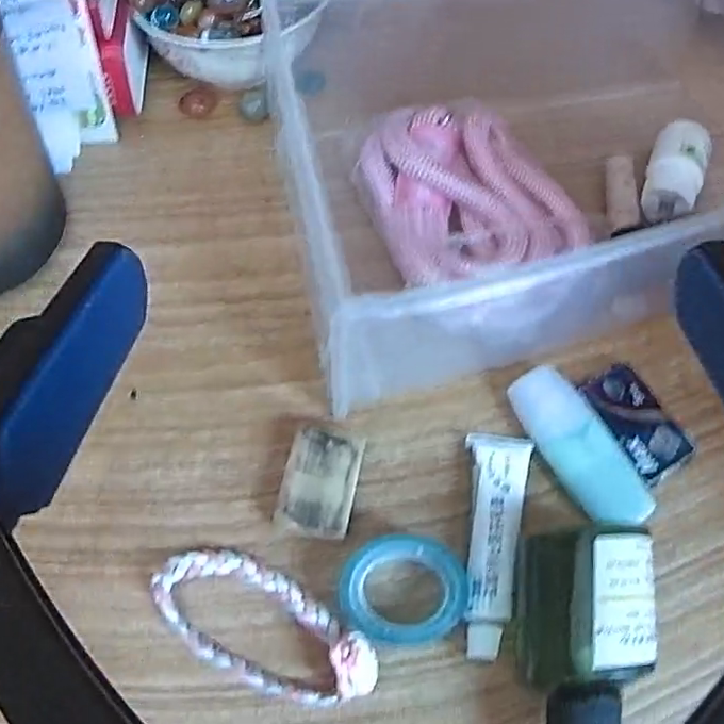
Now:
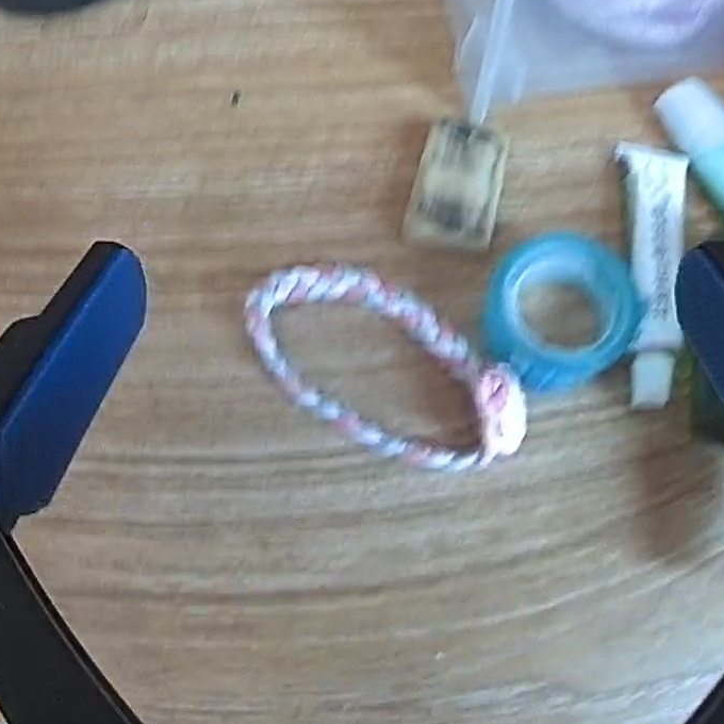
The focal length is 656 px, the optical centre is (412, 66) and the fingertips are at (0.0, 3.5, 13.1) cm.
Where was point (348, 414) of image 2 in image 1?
[237, 662]
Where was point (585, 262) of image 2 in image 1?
[422, 556]
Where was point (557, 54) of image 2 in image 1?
[416, 352]
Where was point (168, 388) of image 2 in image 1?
[101, 636]
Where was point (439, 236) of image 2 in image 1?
[302, 530]
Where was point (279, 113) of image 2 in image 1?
[171, 409]
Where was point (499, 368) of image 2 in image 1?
[353, 635]
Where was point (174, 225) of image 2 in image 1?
[90, 508]
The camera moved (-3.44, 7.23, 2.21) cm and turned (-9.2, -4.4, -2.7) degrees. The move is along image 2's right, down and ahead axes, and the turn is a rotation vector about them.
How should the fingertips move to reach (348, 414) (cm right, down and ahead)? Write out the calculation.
Same point in image 1: (237, 662)
Lens distortion: too large to triangulate
Depth by eye: about 14.2 cm
Right of the camera: about -1.6 cm
Down from the camera: about 8.4 cm
From the fingertips = (right, down, depth) - fingertips = (-1.6, 8.4, 14.2) - (0.0, 3.5, 13.1) = (-1.6, 4.9, 1.1) cm
Is that point where the fingertips would close? no
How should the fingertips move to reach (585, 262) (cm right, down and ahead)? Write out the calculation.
Same point in image 1: (422, 556)
Lens distortion: too large to triangulate
Depth by eye: about 16.1 cm
Right of the camera: about 4.5 cm
Down from the camera: about 5.1 cm
From the fingertips = (right, down, depth) - fingertips = (4.5, 5.1, 16.1) - (0.0, 3.5, 13.1) = (4.5, 1.6, 3.0) cm
Is that point where the fingertips would close? no
